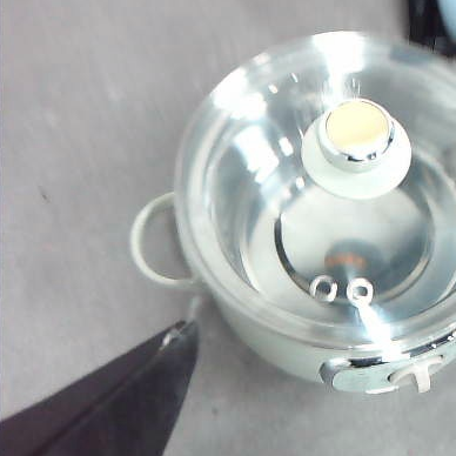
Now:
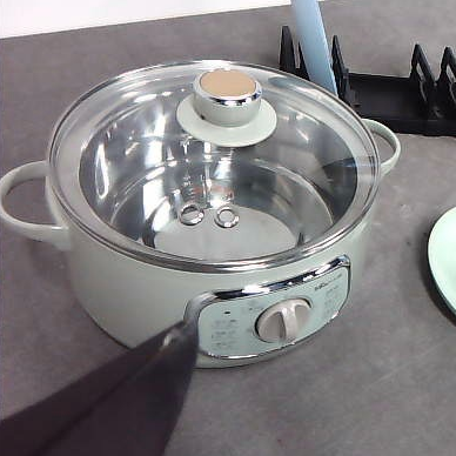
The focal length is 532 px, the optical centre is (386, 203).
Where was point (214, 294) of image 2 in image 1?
[348, 360]
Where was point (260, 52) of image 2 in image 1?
out of view
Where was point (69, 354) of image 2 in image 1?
[217, 349]
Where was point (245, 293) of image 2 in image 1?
[377, 361]
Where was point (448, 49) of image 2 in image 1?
out of view
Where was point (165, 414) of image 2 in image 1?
on the gripper
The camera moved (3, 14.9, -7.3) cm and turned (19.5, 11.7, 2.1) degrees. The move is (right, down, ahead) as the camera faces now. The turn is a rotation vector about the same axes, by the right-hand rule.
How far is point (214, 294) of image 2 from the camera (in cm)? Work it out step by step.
Match in image 1: (348, 360)
Lens distortion: small
With the camera's turn undone = (348, 360) rotated by (-19.5, -11.7, -2.1) degrees = (227, 605)
Disparity in y = 605 - 294 = 311 px
Pixels from centre = 605 - 203 = 402 px
Depth = (focal length * move down - pixels from centre * move ahead) / disparity = (532 * 14.9 - 402 * (-7.3)) / 311 = (7926.8 - (-2934.6)) / 311 = 10861.4 / 311 = 34.9 cm
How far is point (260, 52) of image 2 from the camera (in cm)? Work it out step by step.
Match in image 1: out of view, so can't triangulate
Depth ≈ 80.6 cm
